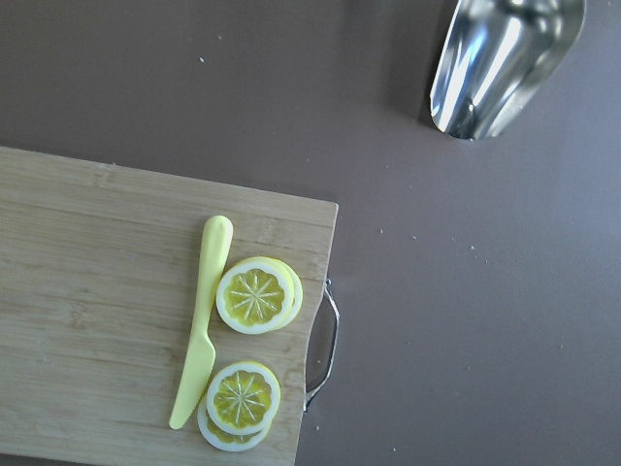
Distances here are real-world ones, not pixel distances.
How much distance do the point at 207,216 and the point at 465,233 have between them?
219mm

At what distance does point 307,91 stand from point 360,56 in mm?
54

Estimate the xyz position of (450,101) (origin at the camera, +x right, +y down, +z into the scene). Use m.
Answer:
(0.114, -0.106, 0.367)

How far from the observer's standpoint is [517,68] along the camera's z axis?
1.181 feet

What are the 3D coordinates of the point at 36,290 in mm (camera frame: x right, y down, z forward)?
(-214, 46, 349)

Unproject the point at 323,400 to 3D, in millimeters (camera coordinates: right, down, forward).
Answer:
(10, 144, 383)

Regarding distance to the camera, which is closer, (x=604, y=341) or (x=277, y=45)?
(x=277, y=45)

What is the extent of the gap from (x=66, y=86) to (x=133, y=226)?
4.98 inches

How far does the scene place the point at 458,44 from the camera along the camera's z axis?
0.35 meters

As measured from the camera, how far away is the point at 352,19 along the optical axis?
1.235ft

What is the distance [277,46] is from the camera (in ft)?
1.22

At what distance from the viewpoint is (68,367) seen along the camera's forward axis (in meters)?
0.35

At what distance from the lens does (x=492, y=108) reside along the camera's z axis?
0.36 meters

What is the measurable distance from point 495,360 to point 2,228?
1.376ft

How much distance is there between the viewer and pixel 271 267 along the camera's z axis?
13.70 inches

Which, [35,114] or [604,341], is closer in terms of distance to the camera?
[35,114]

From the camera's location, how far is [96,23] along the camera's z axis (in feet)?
1.18

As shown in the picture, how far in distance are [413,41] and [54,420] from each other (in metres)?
0.43

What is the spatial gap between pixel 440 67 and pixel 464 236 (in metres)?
0.14

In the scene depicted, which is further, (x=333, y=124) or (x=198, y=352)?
(x=333, y=124)

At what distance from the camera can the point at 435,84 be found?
361 mm
